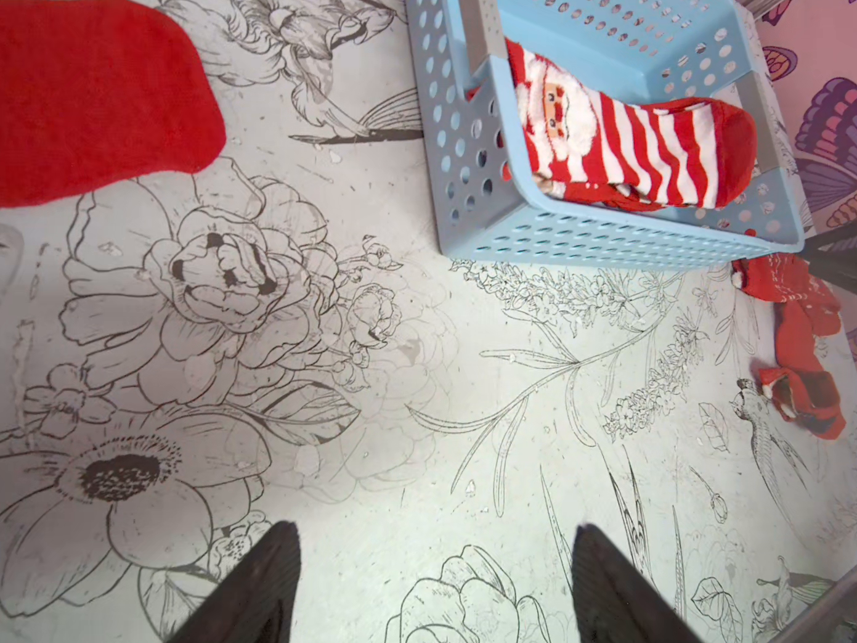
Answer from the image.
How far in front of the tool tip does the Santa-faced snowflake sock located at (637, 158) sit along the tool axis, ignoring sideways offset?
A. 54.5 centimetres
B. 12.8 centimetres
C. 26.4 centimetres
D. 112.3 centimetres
C
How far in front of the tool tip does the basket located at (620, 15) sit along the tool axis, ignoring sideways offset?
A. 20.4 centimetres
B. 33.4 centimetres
B
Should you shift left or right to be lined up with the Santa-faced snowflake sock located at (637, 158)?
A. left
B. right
B
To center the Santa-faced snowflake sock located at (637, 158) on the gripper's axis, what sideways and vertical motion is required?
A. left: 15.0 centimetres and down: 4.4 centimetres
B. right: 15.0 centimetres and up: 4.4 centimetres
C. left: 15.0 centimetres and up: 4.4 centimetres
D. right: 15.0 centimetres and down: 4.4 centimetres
B
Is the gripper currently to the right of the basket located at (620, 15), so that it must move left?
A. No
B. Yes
A
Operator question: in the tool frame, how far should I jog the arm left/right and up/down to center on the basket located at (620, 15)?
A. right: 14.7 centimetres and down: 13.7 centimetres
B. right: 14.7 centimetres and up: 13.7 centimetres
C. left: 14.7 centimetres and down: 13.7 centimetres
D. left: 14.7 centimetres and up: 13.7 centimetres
B
